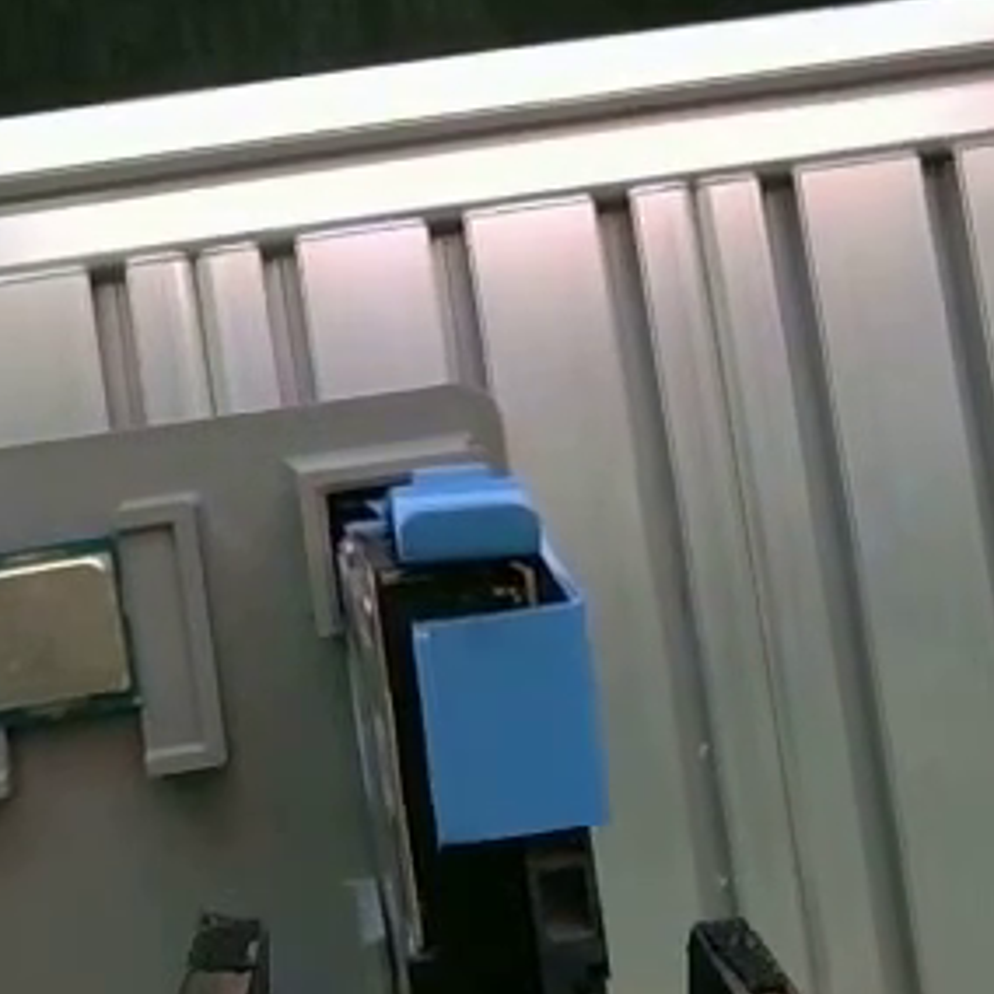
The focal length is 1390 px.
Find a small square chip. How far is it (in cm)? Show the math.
Position in the image: (40, 610)
Endpoints: (31, 555), (56, 714)
Apparent span = √((56 - 31)² + (714 - 555)²) = 161 px
Physical span ≈ 3.4 cm
Distance from the camera = focal length × physical span / apparent span = 1390 × 3.4 / 161 = 29.4 cm
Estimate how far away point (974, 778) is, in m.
0.322
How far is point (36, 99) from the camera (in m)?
1.137
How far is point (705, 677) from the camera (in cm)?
32.0
